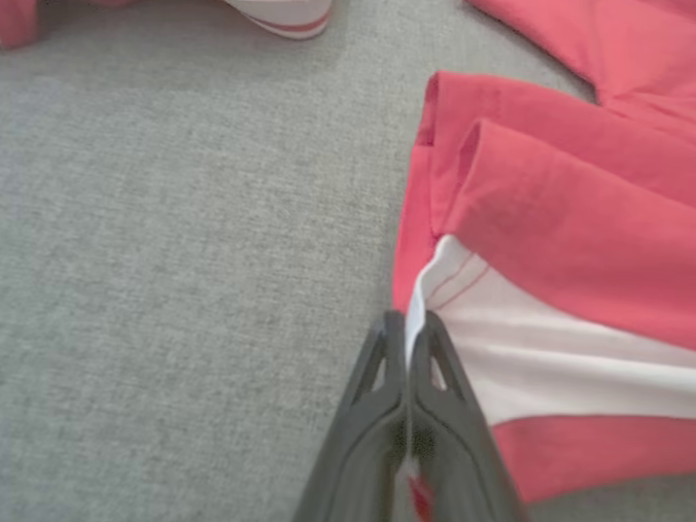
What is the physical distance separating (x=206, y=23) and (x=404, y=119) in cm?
8.7

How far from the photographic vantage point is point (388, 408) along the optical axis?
3.03 inches

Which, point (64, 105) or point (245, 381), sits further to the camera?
point (64, 105)

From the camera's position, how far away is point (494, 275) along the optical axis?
0.364 ft

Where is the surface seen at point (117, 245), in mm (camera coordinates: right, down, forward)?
(-60, -4, 141)

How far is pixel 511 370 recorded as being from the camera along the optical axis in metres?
0.106

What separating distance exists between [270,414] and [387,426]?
0.171 feet

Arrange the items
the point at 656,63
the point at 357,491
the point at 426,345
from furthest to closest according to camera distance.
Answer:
the point at 656,63 → the point at 426,345 → the point at 357,491

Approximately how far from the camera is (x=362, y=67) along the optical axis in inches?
7.76

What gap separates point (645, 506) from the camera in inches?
4.53

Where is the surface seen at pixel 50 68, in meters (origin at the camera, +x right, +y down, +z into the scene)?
(-0.098, -0.064, 0.179)

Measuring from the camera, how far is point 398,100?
18.8 cm

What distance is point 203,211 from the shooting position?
0.489 ft

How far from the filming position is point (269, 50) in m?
0.197

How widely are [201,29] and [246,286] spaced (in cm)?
11.7

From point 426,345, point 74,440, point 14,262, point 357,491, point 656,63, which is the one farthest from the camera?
point 656,63

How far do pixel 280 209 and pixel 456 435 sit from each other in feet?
0.319

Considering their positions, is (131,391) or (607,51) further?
(607,51)

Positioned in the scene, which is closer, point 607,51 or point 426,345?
point 426,345

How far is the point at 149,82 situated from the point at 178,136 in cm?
2.9

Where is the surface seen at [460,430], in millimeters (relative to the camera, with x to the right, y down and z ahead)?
(16, 25, 71)

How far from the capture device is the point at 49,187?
14.9 cm
